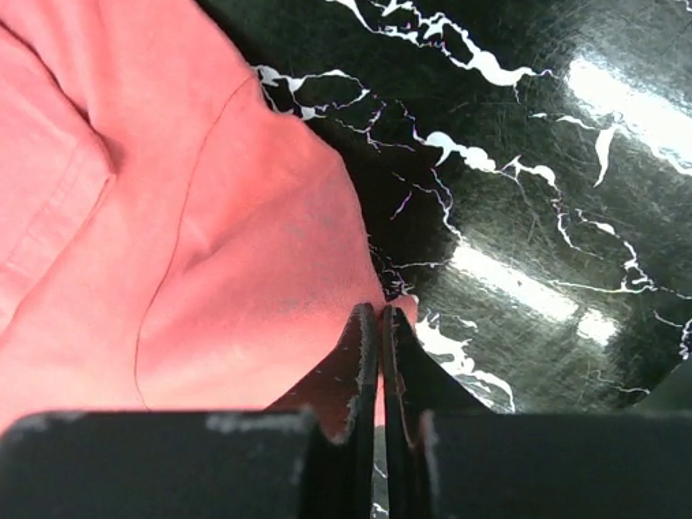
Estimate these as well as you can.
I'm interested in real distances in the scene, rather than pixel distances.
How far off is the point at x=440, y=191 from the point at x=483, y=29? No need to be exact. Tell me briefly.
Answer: approx 6 centimetres
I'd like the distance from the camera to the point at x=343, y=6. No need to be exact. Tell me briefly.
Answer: 20 centimetres.
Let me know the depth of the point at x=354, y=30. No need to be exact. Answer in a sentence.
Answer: I'd say 20 centimetres.
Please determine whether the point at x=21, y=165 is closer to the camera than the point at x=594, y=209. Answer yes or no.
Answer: No.
